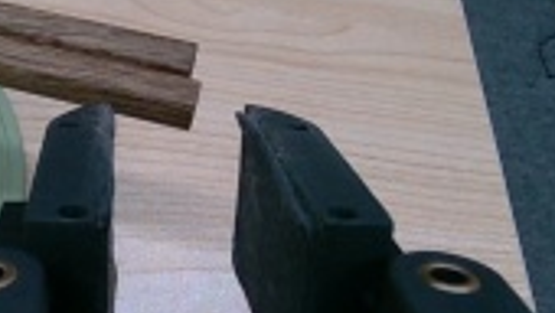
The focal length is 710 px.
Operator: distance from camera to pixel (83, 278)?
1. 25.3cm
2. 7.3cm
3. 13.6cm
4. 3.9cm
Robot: 2
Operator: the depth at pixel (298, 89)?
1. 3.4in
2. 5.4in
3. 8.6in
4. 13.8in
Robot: 3
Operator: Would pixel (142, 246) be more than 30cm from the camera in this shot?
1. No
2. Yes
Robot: 1
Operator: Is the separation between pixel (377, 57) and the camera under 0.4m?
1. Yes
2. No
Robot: 1
